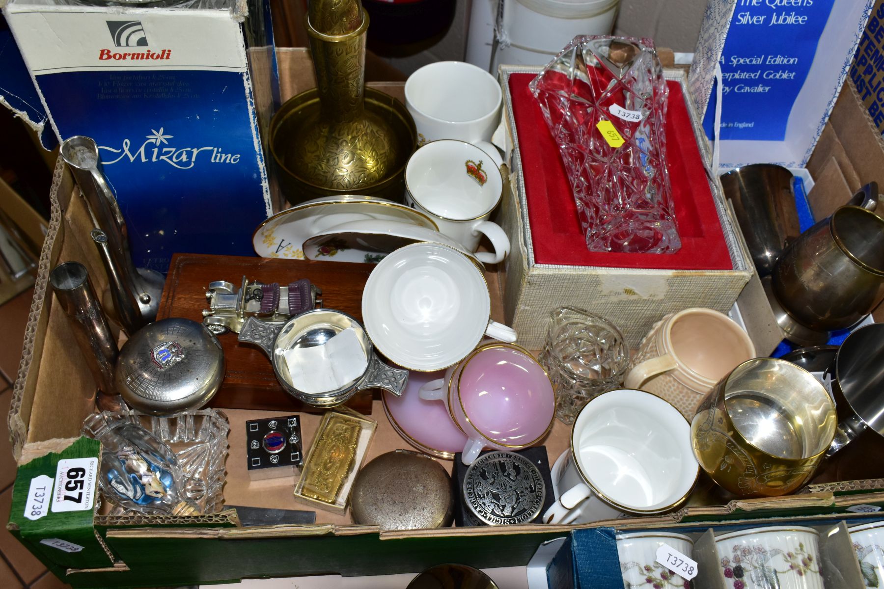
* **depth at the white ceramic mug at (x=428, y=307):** 60.7 cm.
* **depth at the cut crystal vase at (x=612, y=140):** 65.5 cm.
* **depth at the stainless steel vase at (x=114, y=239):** 59.9 cm.
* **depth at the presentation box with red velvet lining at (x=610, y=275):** 60.2 cm.
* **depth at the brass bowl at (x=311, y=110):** 70.9 cm.
